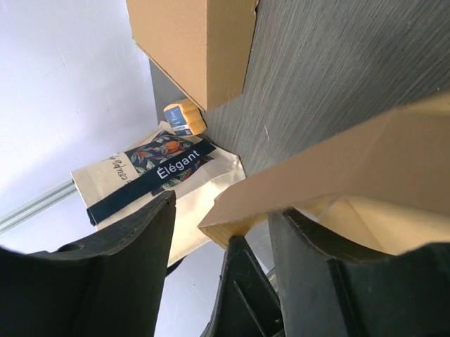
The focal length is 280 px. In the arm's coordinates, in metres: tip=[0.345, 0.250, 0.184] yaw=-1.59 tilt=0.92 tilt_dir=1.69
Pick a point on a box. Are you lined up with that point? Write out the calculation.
Box: at (197, 40)
Going straight down, the gripper lands at: (398, 81)
Offset right in the image ≈ -0.171 m
Offset up in the image ≈ -0.025 m (as if seen from straight overhead; perspective puts the point's pixel above the landing spot)
Image right, in the arm's axes = (cos(yaw), sin(yaw)) = (cos(-1.59), sin(-1.59)) = (-0.019, -1.000)
Image up, in the arm's axes = (-sin(yaw), cos(yaw)) = (1.000, -0.019)
Move = offset right * image right + offset up * image up = -0.171 * (-0.019, -1.000) + (-0.025) * (1.000, -0.019) = (-0.022, 0.171) m
Goal = tip + move = (0.345, 0.250) + (-0.022, 0.171) = (0.323, 0.421) m
Length of the move = sqrt((-0.022)^2 + 0.171^2) = 0.172 m
Lined up (within 0.02 m)? 0.172 >= 0.02, so no
